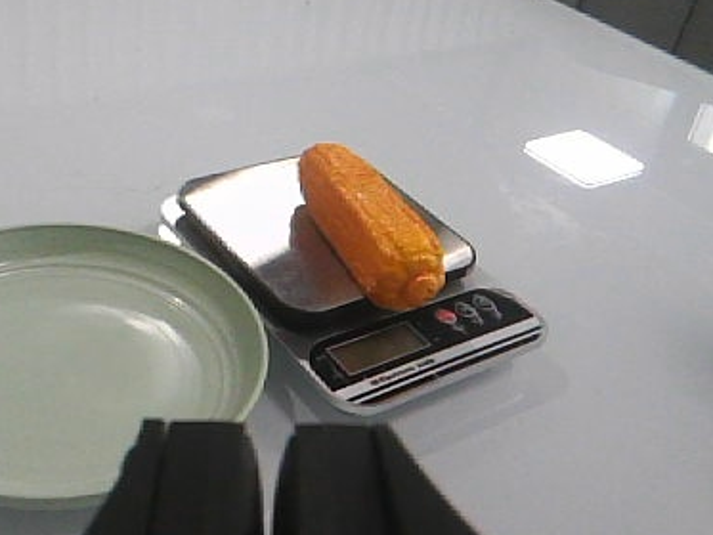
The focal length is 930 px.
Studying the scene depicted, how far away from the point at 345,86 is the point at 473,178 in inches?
6.33

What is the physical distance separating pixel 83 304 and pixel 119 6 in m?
0.462

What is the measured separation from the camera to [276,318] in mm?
483

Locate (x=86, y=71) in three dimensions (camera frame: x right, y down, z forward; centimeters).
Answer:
(-21.8, -15.9, 74.4)

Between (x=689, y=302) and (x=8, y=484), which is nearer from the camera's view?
(x=8, y=484)

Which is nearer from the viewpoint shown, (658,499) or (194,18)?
(658,499)

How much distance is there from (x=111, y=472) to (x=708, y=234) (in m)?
0.471

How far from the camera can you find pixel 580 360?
21.64 inches

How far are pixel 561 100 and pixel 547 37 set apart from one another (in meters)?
0.154

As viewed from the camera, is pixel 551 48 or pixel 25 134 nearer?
pixel 25 134

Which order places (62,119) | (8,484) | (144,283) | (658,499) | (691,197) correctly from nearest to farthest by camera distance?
(8,484) < (658,499) < (144,283) < (62,119) < (691,197)

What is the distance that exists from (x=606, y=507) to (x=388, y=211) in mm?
179

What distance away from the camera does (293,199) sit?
1.844 feet

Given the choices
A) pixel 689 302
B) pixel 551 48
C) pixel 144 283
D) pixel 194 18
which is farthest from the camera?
pixel 551 48

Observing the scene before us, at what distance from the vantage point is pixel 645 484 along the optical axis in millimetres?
477

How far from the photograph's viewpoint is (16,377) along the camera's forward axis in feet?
1.451

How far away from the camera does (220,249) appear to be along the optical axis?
1.683 ft

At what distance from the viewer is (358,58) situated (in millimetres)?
857

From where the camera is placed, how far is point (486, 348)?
50.2 centimetres

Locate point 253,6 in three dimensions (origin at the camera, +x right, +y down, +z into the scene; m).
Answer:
(-0.102, -0.257, 0.918)

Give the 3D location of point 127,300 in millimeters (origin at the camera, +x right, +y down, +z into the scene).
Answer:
(-125, 18, 504)

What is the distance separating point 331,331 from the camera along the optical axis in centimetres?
48.8

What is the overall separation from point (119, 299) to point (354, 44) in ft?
1.502
